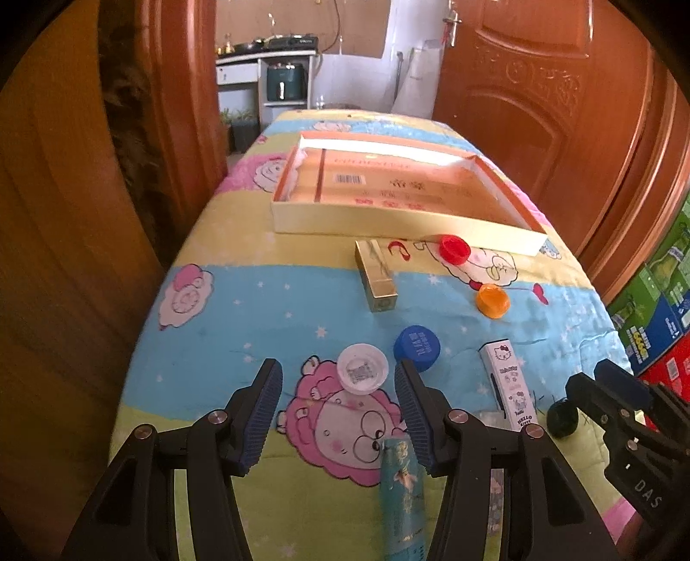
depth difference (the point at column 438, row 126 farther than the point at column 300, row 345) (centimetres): 43.3
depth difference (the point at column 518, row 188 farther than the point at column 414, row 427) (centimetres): 30.1
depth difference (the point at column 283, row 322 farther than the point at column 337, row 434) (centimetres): 4.3
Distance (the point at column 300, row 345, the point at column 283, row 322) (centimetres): 2.2
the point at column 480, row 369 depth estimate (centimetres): 16.6
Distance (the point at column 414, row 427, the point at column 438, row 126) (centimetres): 77.5
